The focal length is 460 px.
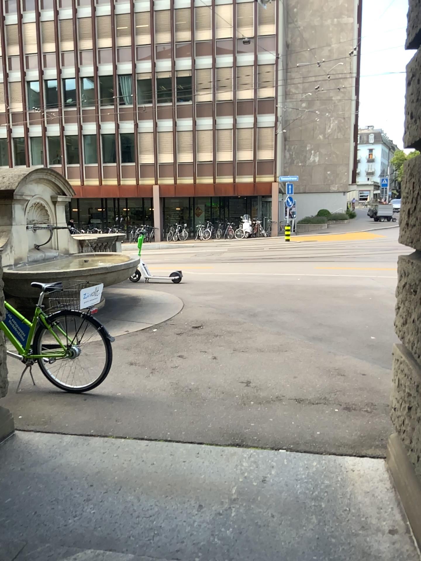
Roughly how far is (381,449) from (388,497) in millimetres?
522

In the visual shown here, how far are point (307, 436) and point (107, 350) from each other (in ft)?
5.88

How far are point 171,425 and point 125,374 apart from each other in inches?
44.8

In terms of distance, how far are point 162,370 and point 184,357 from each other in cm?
43

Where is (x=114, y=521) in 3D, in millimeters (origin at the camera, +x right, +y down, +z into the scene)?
(-452, 1169, 2197)

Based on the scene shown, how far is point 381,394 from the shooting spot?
3.68 metres

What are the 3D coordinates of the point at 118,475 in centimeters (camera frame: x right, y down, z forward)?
(-51, 113, 261)

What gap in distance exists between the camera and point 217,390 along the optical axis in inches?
152

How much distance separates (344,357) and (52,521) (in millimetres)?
3234

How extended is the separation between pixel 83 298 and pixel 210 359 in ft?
5.04

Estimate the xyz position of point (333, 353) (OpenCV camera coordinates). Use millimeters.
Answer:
(1278, 812, 4805)

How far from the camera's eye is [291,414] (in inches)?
133

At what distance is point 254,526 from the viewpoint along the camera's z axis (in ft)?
7.10

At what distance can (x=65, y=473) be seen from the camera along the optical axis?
264 centimetres

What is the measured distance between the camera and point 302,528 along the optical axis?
2145mm

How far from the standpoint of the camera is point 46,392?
3.79 m

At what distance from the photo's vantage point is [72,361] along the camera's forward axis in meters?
4.54

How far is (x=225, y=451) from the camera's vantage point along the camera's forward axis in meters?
2.88
